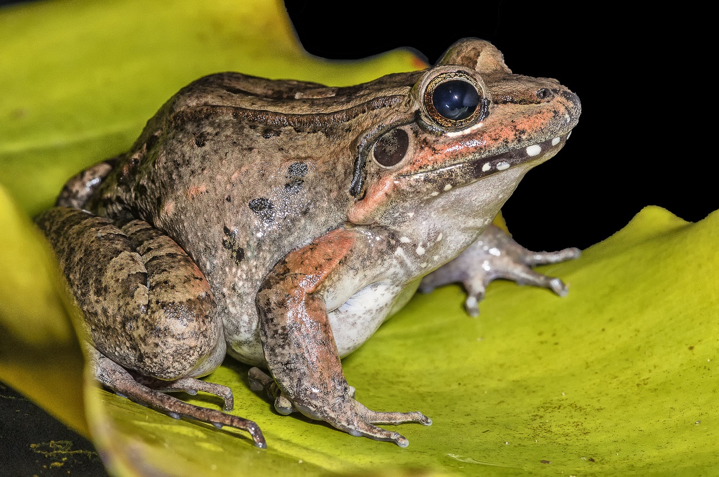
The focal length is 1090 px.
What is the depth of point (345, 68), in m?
0.168
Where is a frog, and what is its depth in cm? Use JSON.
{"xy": [299, 228], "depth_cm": 13.8}
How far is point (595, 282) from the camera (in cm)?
14.9
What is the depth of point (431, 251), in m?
0.142
